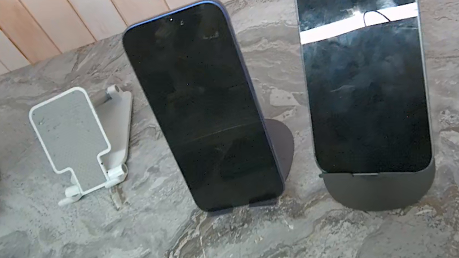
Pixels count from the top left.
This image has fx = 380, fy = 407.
**How long is the shorter phone at (203, 110) physically?
[A] 145 mm
[B] 253 mm**
[A]

**Planning a pinch grasp on the shorter phone at (203, 110): how wide is it?
[A] 71 mm
[B] 131 mm**
[A]

**How far apart are the taller phone at (364, 41) and the shorter phone at (203, 110) in real space, point to point?
[A] 112 mm
[B] 60 mm
[C] 17 mm
[D] 32 mm**
[A]

